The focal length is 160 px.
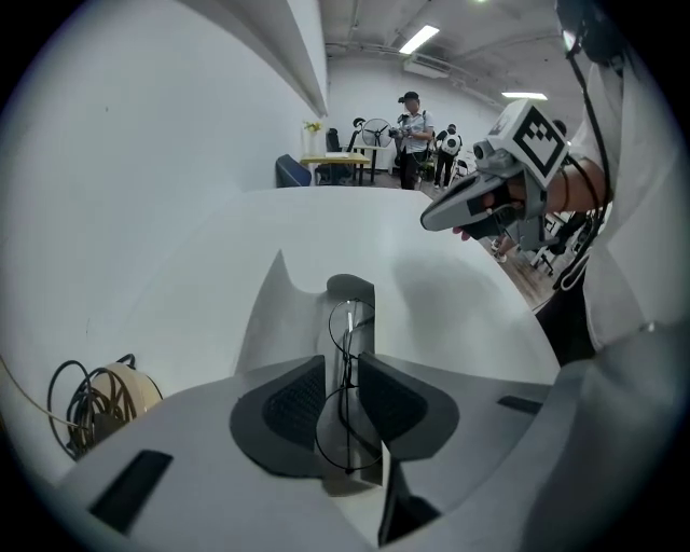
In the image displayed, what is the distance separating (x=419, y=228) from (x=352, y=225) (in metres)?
0.138

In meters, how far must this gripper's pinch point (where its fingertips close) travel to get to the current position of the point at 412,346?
0.068

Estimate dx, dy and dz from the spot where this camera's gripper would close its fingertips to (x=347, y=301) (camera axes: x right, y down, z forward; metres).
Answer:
(-0.001, -0.027, 0.063)

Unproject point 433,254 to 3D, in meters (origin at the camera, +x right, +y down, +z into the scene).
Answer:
(0.149, -0.036, 0.239)

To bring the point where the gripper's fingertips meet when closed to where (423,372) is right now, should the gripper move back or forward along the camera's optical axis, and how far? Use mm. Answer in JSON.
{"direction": "back", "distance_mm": 32}

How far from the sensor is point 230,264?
0.209 metres

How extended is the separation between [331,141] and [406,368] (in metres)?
4.610

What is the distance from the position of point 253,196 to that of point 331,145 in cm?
413.5

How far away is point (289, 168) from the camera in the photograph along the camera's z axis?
79.6 cm

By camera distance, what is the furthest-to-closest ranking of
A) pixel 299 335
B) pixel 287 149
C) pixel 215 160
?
pixel 287 149
pixel 215 160
pixel 299 335

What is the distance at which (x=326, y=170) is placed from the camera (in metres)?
2.076

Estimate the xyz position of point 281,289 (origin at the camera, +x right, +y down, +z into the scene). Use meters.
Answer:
(-0.053, 0.011, 0.142)

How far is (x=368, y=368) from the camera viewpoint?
9.7cm

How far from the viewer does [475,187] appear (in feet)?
0.449

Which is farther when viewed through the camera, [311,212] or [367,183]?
[367,183]

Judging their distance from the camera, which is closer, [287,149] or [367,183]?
[287,149]

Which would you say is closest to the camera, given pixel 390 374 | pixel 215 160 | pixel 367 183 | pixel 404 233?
pixel 390 374

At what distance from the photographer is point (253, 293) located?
17.7 centimetres

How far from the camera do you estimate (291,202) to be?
370 mm

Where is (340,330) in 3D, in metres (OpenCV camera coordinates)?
(-0.001, 0.051, 0.151)

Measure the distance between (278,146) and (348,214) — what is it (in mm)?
832

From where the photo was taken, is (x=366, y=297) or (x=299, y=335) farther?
(x=366, y=297)

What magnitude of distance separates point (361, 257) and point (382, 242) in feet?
0.181

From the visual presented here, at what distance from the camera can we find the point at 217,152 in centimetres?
30.9

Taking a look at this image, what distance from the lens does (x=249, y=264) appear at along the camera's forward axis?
21.0cm

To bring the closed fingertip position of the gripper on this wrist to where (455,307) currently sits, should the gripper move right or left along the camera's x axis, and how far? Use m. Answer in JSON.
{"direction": "right", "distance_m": 0.129}

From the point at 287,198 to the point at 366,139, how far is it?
417.6 centimetres
